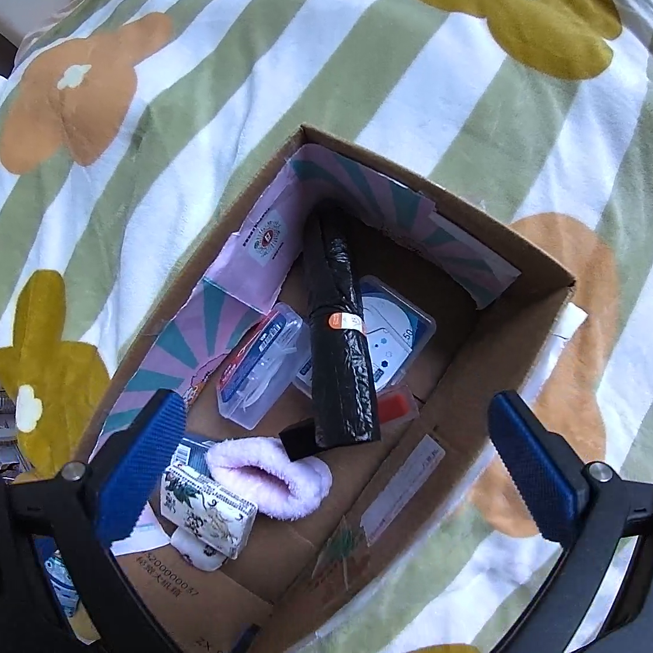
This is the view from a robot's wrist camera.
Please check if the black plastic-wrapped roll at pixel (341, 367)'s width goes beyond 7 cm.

no

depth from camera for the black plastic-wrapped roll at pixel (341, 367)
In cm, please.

18.2 cm

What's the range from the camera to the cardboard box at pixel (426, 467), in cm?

16.4 cm

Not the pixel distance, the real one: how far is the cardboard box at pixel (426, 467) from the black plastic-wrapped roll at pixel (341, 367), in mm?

69 mm

